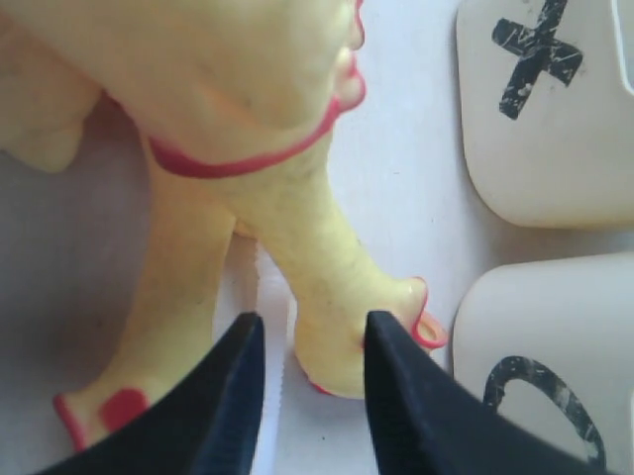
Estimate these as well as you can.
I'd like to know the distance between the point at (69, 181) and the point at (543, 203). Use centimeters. Approx. 21.5 centimeters
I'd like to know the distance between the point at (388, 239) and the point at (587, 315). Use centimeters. Approx. 9.1 centimeters
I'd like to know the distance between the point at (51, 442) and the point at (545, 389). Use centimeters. Approx. 18.6 centimeters
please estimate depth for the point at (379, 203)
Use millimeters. Approx. 245 millimeters
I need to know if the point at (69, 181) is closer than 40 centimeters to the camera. Yes
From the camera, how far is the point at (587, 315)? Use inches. Approx. 7.9 inches
